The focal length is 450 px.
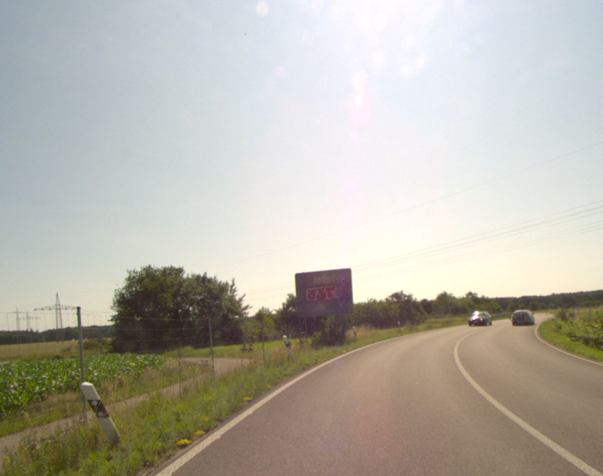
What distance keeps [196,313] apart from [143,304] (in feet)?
19.4

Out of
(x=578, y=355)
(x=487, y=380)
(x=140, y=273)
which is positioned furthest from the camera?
(x=140, y=273)

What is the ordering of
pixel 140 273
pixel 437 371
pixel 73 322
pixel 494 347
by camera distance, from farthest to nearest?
1. pixel 140 273
2. pixel 494 347
3. pixel 437 371
4. pixel 73 322

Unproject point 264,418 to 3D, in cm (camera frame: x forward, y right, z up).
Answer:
(719, -62, -300)

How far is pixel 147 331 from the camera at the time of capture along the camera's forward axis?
43.2m

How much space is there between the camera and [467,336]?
27.3 m

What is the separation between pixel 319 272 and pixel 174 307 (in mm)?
24514

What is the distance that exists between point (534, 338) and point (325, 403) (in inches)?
821

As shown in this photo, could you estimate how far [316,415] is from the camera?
7.32m

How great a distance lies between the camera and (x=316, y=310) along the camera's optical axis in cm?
2620

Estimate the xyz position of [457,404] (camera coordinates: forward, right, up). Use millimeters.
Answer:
(7747, 2927, -3068)

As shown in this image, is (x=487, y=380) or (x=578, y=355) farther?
(x=578, y=355)

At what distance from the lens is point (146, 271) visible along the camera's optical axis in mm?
47128

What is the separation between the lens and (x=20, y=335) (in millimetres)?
5408

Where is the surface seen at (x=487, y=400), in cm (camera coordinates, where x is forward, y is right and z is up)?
(797, 362, -309)

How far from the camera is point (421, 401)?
26.9ft

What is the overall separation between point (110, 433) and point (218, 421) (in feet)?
5.80

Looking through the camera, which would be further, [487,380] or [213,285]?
[213,285]

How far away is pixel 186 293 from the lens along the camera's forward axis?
47769 mm

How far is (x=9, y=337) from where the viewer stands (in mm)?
5237

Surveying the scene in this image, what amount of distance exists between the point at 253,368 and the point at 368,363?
3969mm

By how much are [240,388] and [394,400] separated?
3.26 meters

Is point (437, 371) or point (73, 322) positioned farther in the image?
point (437, 371)
